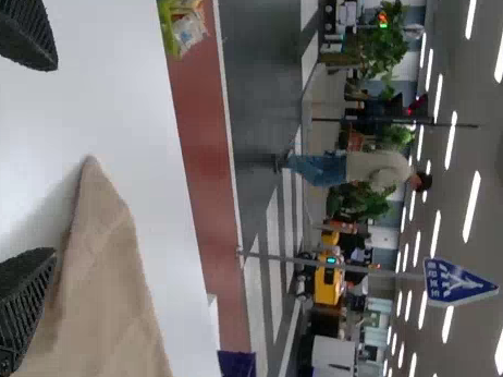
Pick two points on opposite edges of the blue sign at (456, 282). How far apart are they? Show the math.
True span ~ 46.7 cm
Edges: (426, 282), (491, 282)
Apparent span = 491 - 426 = 65 px
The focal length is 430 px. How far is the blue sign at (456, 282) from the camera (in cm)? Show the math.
Depth = focal length * true span / apparent span = 430 * 46.7 / 65 = 308.9 cm
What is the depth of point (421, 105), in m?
6.378
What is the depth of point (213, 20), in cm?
298.2
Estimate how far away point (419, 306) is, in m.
9.063
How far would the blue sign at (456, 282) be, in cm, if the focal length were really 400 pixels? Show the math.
Depth = focal length * true span / apparent span = 400 * 46.7 / 65 = 287.4 cm
